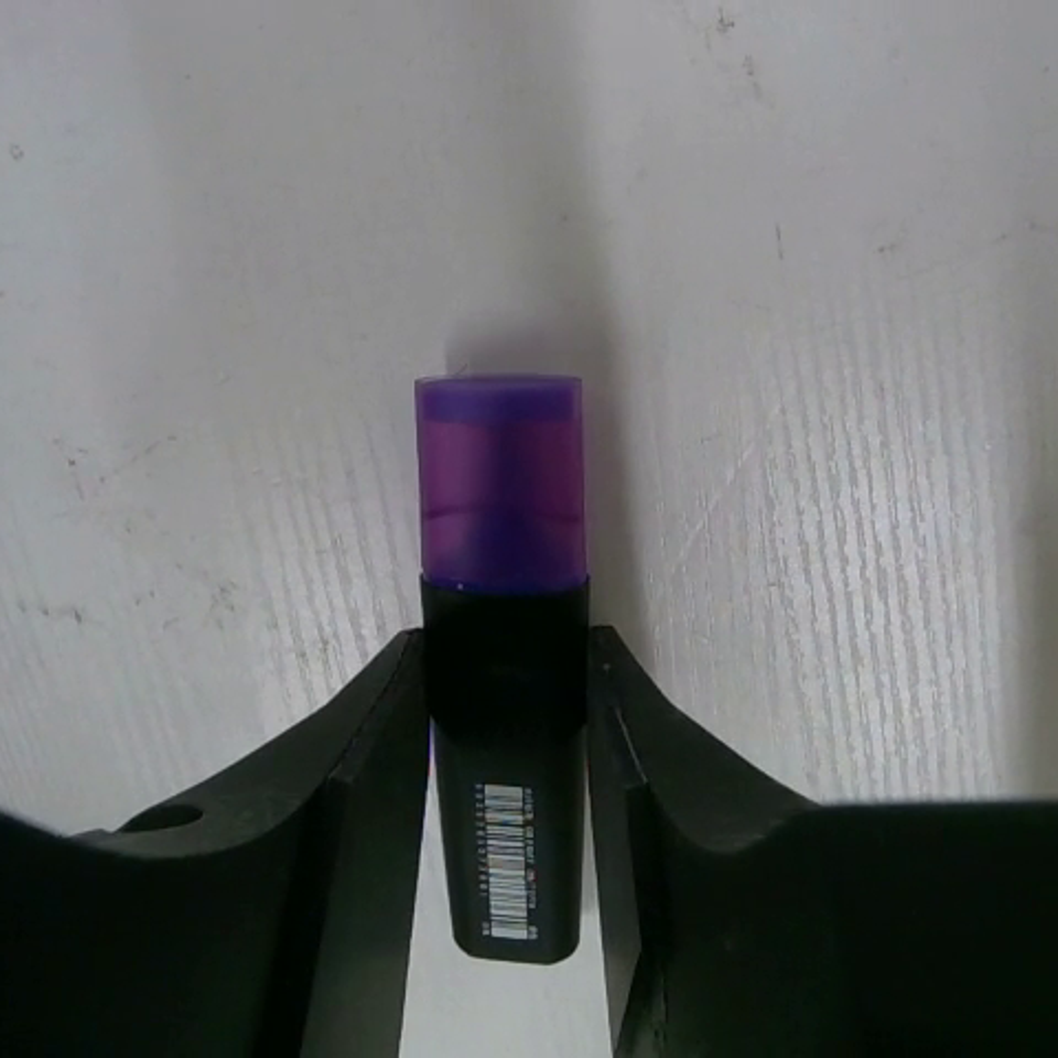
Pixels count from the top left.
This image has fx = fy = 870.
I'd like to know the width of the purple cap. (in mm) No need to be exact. The span of the purple cap from edge to edge is 24 mm.
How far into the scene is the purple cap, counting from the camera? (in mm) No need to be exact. The range from the camera to the purple cap is 126 mm.
